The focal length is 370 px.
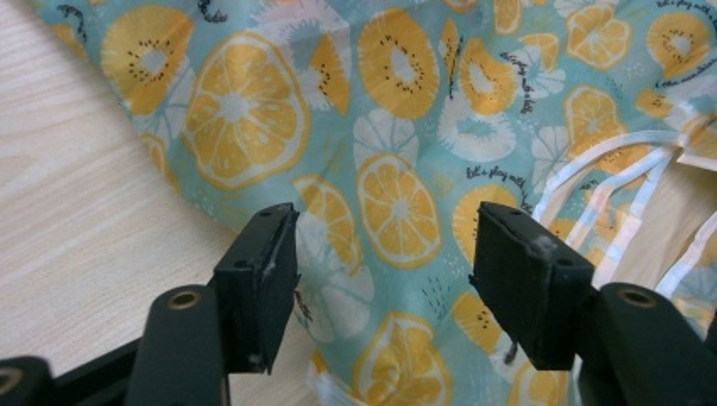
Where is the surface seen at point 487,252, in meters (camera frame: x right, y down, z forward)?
(0.033, 0.013, 0.093)

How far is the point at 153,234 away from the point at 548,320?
165mm

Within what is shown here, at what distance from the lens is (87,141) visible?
0.573 ft

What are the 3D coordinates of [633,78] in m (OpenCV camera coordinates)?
(0.186, -0.083, 0.244)

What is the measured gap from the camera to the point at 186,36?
0.504 ft

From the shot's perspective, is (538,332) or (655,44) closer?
(538,332)

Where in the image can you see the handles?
[602, 190]

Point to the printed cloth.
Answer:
(406, 102)

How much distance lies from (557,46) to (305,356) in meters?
0.243

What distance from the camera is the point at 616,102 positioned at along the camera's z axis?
239 mm

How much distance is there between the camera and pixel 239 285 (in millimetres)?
70

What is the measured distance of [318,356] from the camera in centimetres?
16.1

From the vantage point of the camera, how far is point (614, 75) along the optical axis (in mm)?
242

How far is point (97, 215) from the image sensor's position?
166 mm

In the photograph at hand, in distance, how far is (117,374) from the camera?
2.46 inches

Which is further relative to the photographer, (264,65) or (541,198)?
(541,198)

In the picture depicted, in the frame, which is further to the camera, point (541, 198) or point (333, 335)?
point (541, 198)

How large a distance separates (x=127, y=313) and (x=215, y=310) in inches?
4.90

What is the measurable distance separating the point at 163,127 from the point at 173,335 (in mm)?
125
